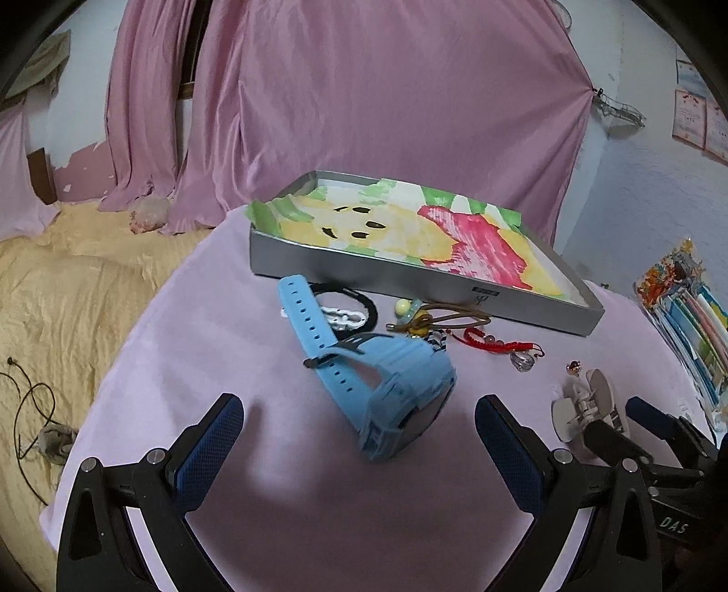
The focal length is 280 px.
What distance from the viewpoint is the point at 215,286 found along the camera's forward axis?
18.9 cm

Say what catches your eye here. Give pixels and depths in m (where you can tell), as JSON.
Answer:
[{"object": "yellow bedspread", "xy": [55, 296]}, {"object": "black hair tie", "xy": [346, 301]}, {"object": "charm", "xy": [437, 319], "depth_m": 0.195}, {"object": "blue watch", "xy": [387, 387], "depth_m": 0.093}]

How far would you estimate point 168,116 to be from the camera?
77.4 centimetres

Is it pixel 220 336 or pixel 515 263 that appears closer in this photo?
pixel 220 336

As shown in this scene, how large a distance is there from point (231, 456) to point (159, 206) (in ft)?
3.88

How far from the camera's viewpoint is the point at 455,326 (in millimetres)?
197

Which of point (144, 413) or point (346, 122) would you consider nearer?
point (144, 413)

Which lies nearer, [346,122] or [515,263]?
[515,263]

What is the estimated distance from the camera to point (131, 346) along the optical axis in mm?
132

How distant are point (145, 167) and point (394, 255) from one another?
151.1 centimetres

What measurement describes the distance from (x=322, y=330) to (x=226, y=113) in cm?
96.9

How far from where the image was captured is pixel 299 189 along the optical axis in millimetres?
322

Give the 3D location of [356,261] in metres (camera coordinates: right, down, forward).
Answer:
(-0.003, -0.039, 0.189)

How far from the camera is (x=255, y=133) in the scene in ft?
2.40

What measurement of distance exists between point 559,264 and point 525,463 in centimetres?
33.8

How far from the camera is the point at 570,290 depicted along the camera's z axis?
0.896 ft

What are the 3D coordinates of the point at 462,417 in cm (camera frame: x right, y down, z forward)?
(5.8, 5.7, 14.5)

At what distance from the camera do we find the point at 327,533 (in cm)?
9.0
